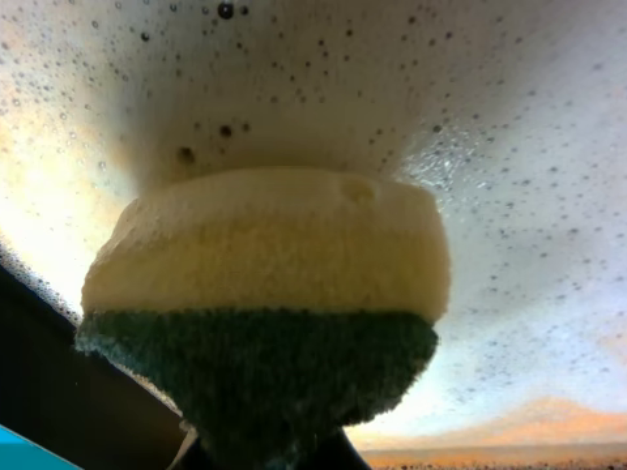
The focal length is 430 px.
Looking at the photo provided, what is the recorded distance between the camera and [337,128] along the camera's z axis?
0.229 ft

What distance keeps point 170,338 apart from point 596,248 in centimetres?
8.1

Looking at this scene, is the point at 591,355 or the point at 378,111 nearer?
the point at 378,111

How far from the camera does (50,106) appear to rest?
0.222ft

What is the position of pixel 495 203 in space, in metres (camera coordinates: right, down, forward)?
(0.032, -0.006, 0.080)

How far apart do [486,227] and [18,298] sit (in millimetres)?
106

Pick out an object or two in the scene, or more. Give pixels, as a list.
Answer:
- soapy sponge (261,280)

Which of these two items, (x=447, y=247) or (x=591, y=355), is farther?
(x=591, y=355)

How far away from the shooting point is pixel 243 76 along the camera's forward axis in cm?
6.4

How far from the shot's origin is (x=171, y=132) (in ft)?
0.23

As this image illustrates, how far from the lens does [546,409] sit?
5.30 inches

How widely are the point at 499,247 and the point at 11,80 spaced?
0.09 metres

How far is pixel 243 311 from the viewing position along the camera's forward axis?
0.07 metres

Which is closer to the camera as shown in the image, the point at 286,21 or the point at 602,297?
the point at 286,21

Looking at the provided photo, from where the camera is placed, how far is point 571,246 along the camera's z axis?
0.284 feet

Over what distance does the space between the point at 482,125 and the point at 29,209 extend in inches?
3.50

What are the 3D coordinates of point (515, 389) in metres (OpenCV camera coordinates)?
(0.057, 0.044, 0.128)

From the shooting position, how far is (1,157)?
0.07 metres
